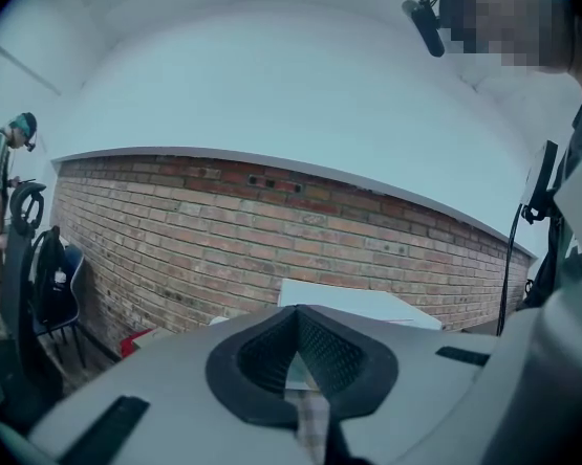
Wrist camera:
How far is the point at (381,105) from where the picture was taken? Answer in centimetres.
The point at (381,105) sits about 55.3 cm away.
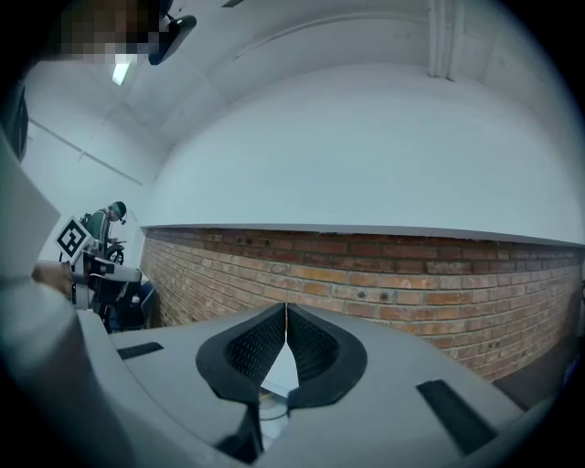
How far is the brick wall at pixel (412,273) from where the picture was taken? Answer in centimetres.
The brick wall at pixel (412,273) sits about 41.3 cm away.
